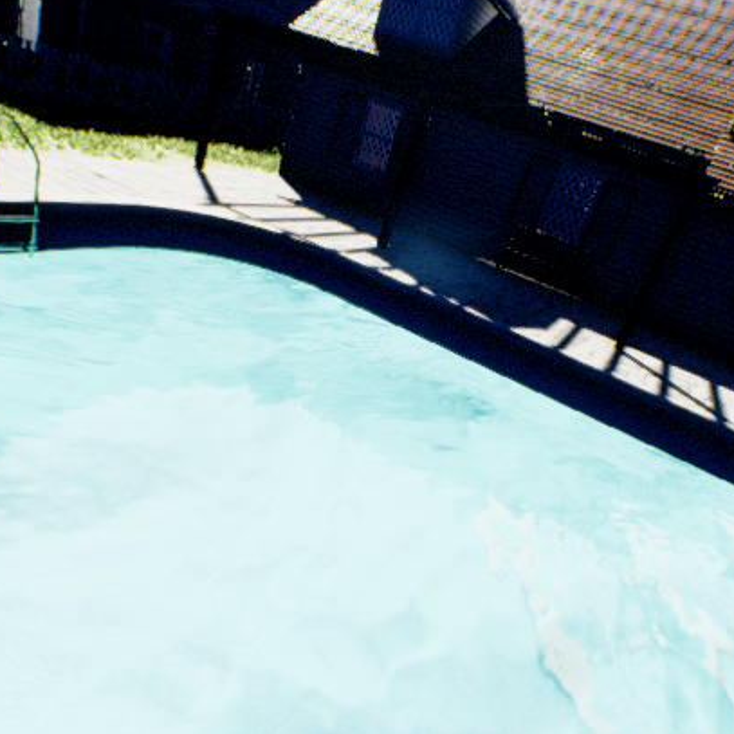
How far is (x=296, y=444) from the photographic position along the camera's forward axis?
29.3 feet

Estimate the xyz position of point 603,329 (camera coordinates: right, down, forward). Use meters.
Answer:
(4.51, -0.73, 10.63)

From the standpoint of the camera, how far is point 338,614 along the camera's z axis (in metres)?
6.27

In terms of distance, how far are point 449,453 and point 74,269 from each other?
20.6ft

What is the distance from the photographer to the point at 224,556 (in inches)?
259

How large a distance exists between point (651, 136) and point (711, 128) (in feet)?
4.13

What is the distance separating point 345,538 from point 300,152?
36.7 feet

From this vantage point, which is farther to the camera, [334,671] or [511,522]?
[511,522]

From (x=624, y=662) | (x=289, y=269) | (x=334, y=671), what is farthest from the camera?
(x=289, y=269)

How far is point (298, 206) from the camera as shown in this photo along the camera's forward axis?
12.5 metres

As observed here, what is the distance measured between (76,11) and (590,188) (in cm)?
1614

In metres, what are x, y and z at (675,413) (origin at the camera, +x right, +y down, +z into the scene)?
(4.26, 0.64, 7.66)

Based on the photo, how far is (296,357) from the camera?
34.6 ft

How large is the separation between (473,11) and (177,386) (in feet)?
35.1

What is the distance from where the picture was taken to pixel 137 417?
8.44 meters

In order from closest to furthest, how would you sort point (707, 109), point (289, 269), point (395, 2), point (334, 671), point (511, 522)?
point (334, 671)
point (511, 522)
point (289, 269)
point (707, 109)
point (395, 2)

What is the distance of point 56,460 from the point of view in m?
7.23

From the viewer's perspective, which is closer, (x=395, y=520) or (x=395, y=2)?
(x=395, y=520)

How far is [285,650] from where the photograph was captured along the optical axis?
5.72m

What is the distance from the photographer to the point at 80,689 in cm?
493

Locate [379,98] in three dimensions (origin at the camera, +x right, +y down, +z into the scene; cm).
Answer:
(35, -652, 1382)

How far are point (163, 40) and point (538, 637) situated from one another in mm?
22058

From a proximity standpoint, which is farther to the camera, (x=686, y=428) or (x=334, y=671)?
(x=686, y=428)
